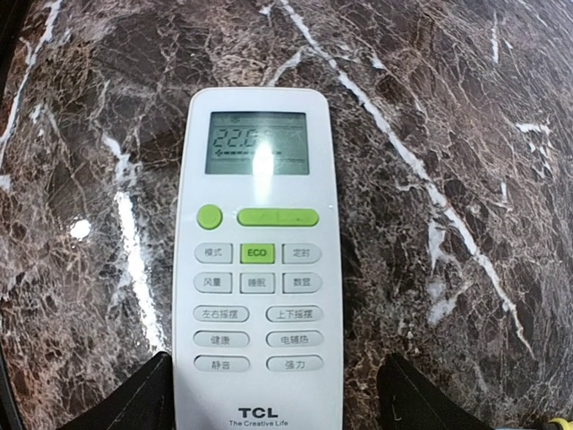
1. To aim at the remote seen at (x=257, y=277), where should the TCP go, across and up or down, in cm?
left 0.7 cm; up 2.9 cm
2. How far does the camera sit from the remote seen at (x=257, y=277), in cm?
9.5 cm
